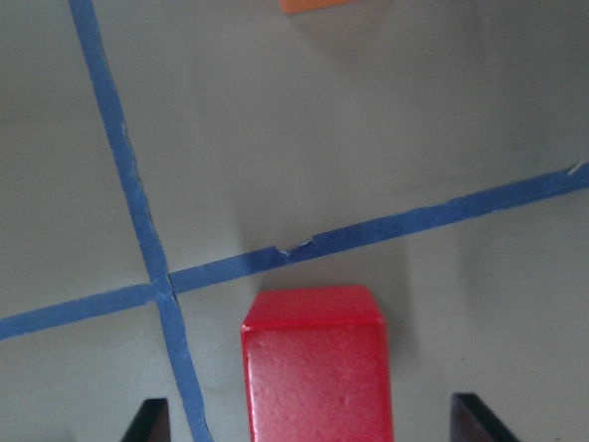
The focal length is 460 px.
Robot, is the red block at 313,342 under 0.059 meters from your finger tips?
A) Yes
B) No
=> A
